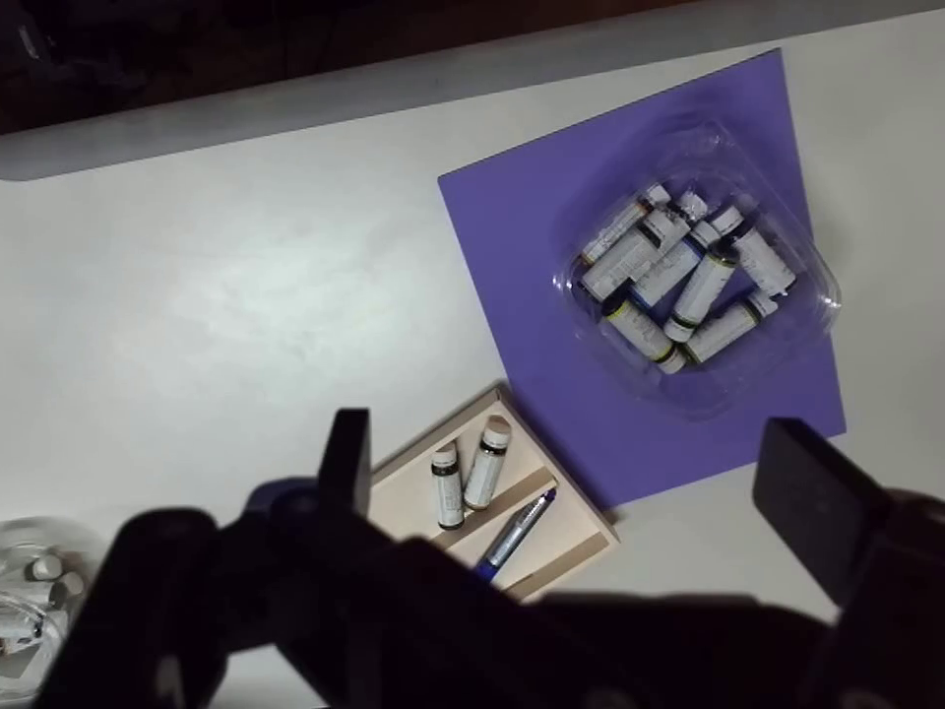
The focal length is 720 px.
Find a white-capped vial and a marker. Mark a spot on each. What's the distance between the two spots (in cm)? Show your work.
White-capped vial: at (750, 311), depth: about 56.2 cm
Marker: at (528, 515), depth: about 63.3 cm
Offset across the image: about 23.9 cm
Depth offset = 63.3 - 56.2 = 7.1 cm
Straight-line distance = sqrt(offset across the image^2 + depth offset^2) = sqrt(23.9^2 + 7.1^2) = 24.9 cm
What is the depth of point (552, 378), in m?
0.607
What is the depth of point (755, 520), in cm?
66.3
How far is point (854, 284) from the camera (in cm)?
58.4
